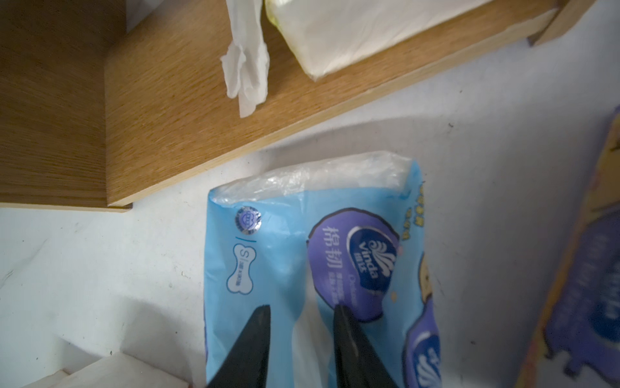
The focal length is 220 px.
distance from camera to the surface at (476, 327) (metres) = 0.10
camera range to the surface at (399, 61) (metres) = 0.10
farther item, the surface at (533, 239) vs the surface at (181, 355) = surface at (181, 355)
